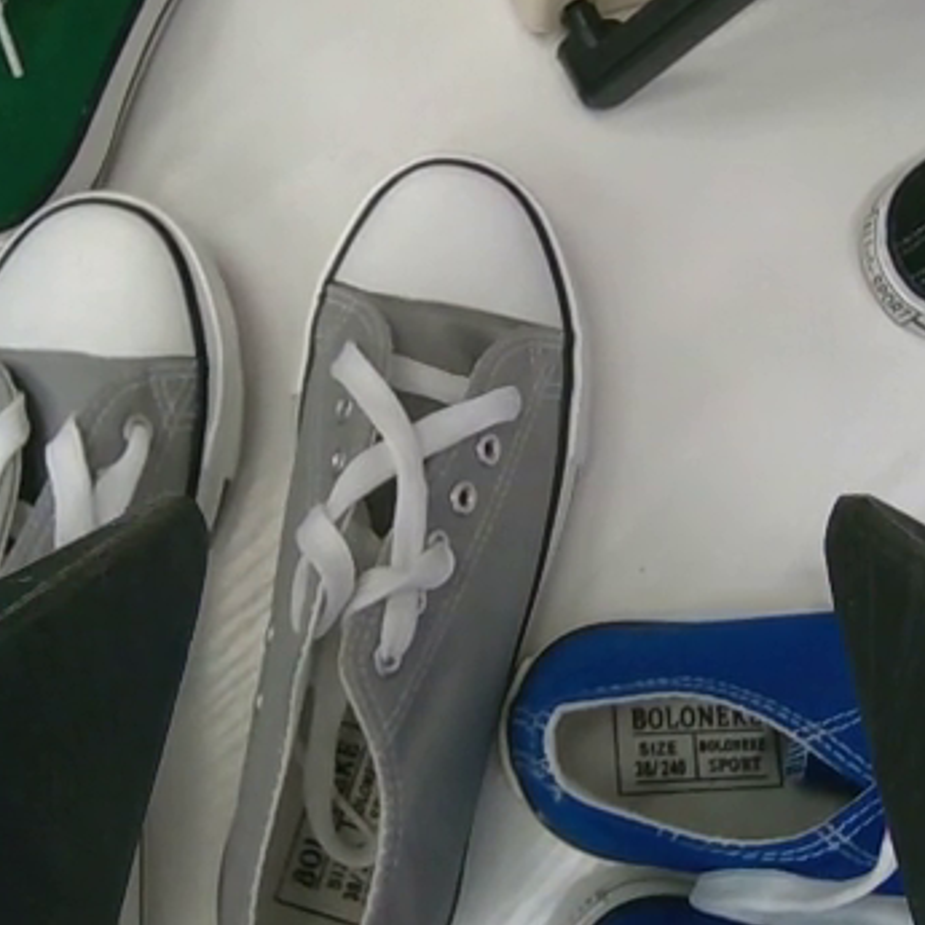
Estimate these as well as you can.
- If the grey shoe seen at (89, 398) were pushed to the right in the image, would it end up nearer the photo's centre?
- yes
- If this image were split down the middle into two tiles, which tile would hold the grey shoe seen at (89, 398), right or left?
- left
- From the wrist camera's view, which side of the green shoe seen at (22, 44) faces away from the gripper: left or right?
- left
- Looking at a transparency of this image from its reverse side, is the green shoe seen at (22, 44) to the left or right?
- right
